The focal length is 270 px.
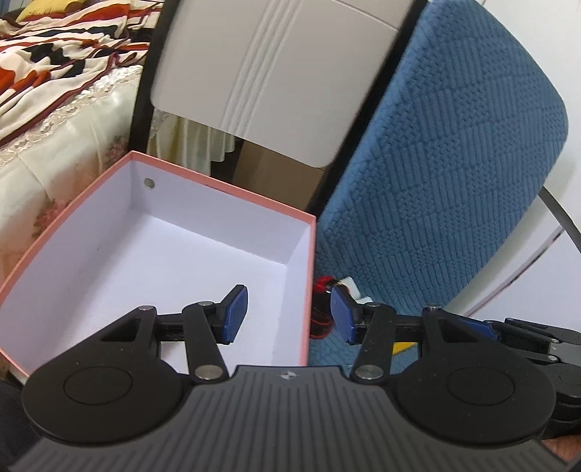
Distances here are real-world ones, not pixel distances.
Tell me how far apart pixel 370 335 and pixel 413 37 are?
0.346 m

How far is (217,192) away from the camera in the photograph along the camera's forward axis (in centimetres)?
39.2

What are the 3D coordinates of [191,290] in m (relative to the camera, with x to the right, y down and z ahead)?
(-0.146, 0.088, 0.371)

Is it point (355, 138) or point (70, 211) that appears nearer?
point (70, 211)

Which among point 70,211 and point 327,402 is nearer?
point 327,402

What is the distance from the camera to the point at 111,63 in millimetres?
417

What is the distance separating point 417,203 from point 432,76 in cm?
18.5

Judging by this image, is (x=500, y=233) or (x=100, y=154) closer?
(x=100, y=154)

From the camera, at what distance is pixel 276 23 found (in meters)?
0.282

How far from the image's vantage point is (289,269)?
451 mm

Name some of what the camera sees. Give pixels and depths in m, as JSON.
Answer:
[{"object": "pink box", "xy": [310, 254], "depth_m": 0.350}]

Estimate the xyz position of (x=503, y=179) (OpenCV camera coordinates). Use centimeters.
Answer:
(34.7, -8.3, 34.5)

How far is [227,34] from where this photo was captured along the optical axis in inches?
11.53

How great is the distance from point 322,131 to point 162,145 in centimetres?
36.4

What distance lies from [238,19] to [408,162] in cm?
30.1

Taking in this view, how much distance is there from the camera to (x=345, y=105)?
1.100ft

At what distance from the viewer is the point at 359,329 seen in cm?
10.7

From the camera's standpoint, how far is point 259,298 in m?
0.409
